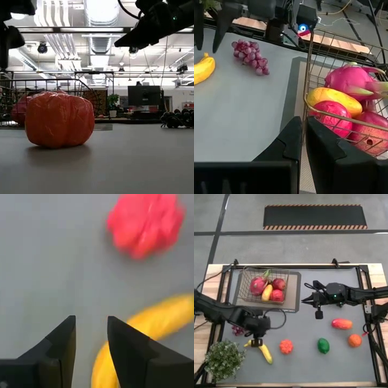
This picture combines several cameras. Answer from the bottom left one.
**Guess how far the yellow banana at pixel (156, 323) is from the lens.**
That's 19 centimeters.

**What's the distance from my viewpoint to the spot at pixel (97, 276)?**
22 centimeters or so.

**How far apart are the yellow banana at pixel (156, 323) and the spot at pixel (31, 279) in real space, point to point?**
About 15 centimeters apart.

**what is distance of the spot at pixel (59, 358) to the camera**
The spot at pixel (59, 358) sits about 6 centimeters away.

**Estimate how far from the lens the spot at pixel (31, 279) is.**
It's about 20 centimeters away.

